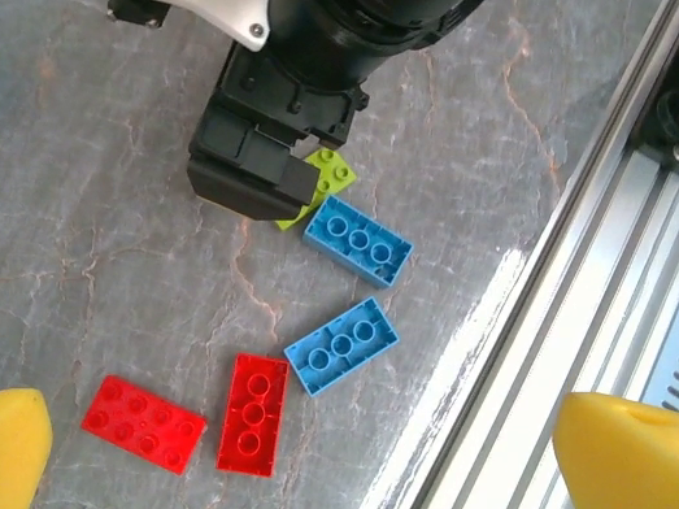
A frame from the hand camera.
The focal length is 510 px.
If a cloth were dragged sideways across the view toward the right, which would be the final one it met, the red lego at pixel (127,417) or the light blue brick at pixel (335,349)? the light blue brick
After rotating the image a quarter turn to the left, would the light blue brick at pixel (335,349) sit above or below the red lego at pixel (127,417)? above
